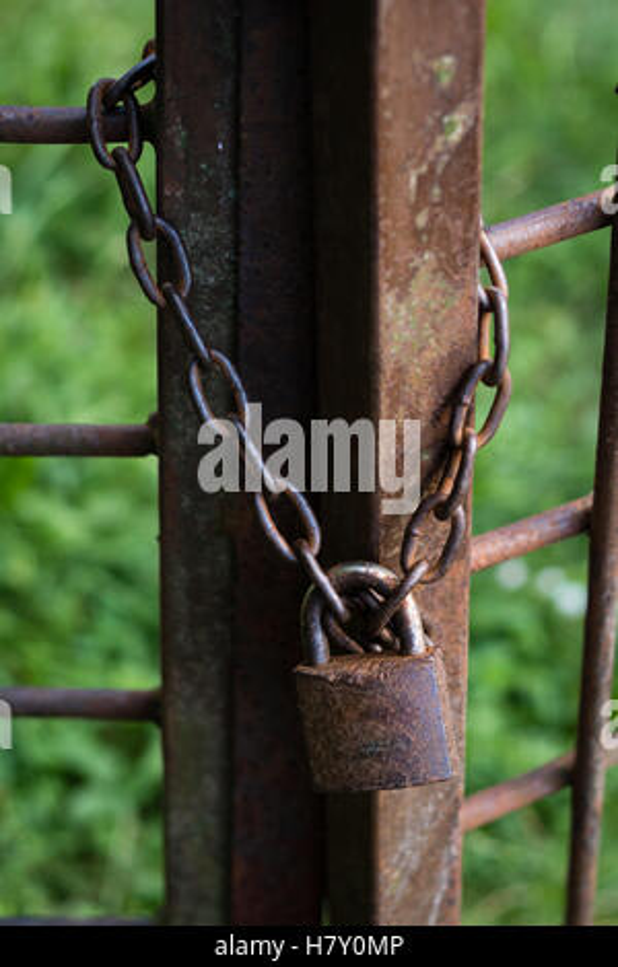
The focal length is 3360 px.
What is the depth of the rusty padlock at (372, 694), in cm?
109.9
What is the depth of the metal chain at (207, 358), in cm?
108.4
